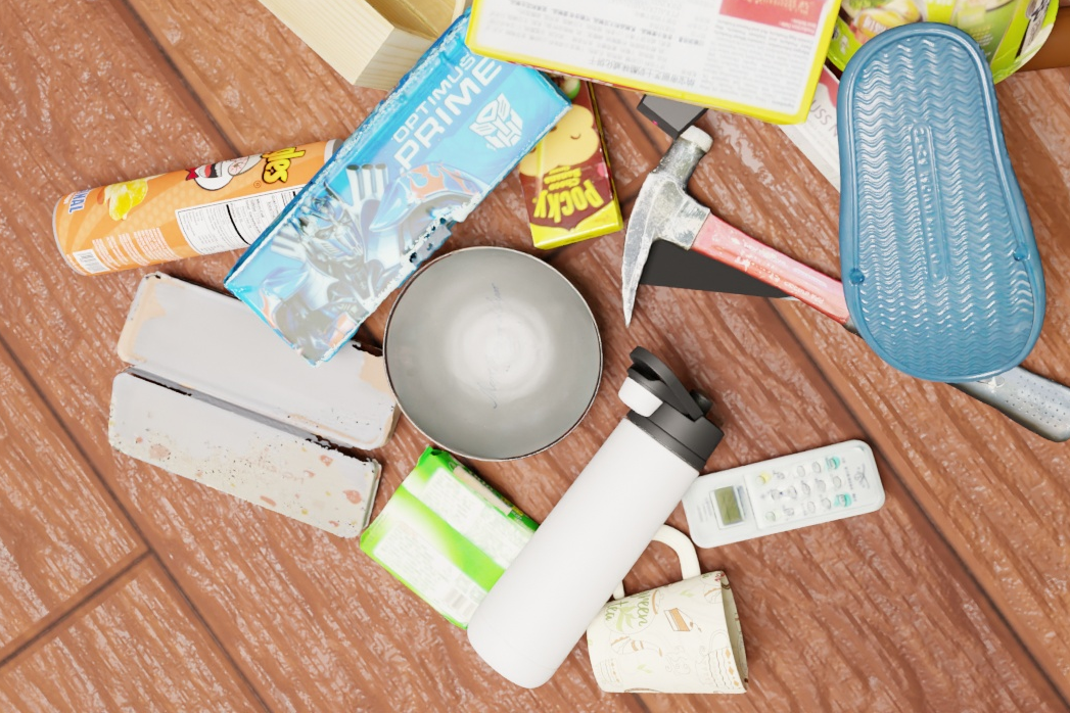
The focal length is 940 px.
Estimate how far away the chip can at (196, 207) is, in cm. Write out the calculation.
Edge pixels: (55, 205), (339, 147)
Real size across the line of sight ≈ 20.9 cm
Size in the image = √((339 - 55)² + (205 - 147)²) = 290 px
Depth = focal length × real size / size in the image = 940 × 20.9 / 290 = 67.7 cm
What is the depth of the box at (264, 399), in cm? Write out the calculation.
Edge pixels: (118, 340), (387, 441)
Real size across the line of sight ≈ 21.5 cm
Size in the image = √((387 - 118)² + (441 - 340)²) = 287 px
Depth = focal length × real size / size in the image = 940 × 21.5 / 287 = 70.4 cm
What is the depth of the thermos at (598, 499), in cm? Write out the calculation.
Edge pixels: (682, 383), (503, 678)
Real size across the line of sight ≈ 23.4 cm
Size in the image = √((682 - 503)² + (678 - 383)²) = 345 px
Depth = focal length × real size / size in the image = 940 × 23.4 / 345 = 63.8 cm
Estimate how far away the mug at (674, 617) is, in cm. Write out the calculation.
Edge pixels: (667, 525), (667, 693)
Real size across the line of sight ≈ 11.8 cm
Size in the image = 693 - 525 = 168 px
Depth = focal length × real size / size in the image = 940 × 11.8 / 168 = 66.0 cm
